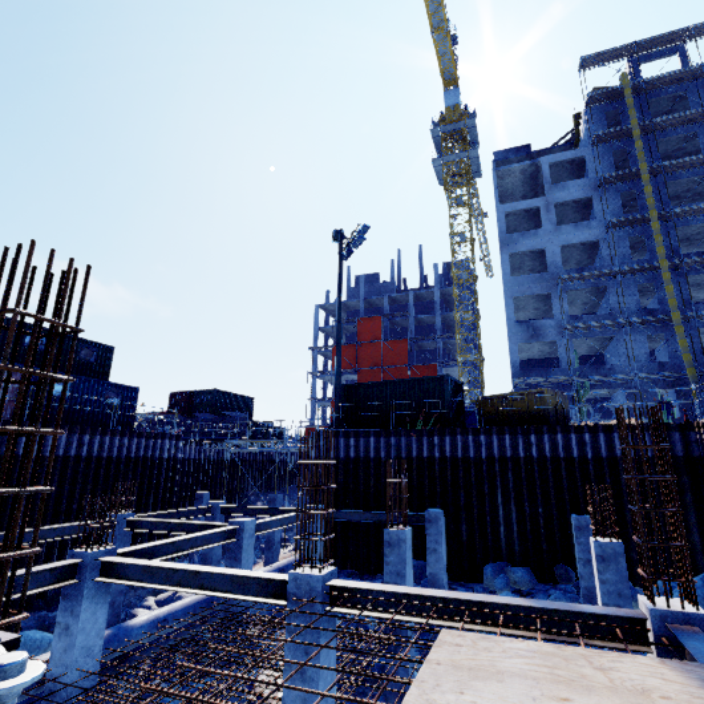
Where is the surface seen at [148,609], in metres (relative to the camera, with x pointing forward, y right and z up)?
(17.78, -8.22, -10.38)

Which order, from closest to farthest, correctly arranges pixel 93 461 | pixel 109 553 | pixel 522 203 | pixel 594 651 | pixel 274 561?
pixel 594 651
pixel 109 553
pixel 93 461
pixel 274 561
pixel 522 203

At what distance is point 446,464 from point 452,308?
182ft

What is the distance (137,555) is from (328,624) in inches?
213

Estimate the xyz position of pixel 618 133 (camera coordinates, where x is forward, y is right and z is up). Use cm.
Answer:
(3347, 2174, 1783)

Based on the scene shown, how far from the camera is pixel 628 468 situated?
5.73 metres

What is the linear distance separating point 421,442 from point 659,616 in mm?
14033

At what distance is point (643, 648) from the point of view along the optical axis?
522cm

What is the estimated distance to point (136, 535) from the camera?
20.9m

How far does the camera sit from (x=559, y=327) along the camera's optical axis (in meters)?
32.7

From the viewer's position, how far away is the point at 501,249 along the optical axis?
1415 inches

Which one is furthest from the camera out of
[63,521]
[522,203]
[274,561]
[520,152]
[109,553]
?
[520,152]

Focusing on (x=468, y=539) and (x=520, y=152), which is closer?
(x=468, y=539)

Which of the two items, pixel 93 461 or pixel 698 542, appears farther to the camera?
pixel 93 461

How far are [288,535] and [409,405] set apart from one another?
18.9 metres

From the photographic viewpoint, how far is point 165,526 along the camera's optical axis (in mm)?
14422

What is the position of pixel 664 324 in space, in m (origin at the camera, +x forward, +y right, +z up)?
(30.03, 22.72, 2.00)

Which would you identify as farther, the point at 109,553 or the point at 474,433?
the point at 474,433

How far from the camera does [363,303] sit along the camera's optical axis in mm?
67106

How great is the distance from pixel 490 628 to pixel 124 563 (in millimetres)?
6893

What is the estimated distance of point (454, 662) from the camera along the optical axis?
4036 mm

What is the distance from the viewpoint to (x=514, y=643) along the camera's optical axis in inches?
174

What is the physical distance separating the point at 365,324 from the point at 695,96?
43350 mm
